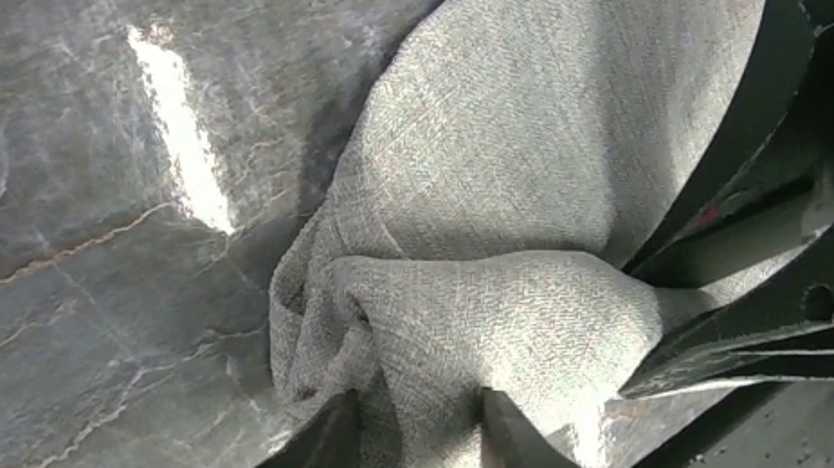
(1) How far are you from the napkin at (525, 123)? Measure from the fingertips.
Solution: roughly 3.3 inches
